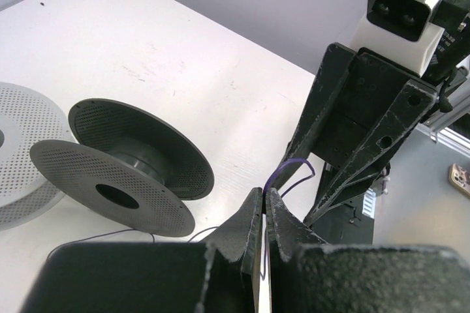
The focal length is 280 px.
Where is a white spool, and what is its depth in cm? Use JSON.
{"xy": [28, 120], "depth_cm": 37.9}
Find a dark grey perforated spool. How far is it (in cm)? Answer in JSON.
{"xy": [99, 186], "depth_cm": 33.4}
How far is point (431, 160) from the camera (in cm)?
77.0
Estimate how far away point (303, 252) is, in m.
0.034
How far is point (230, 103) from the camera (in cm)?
61.2
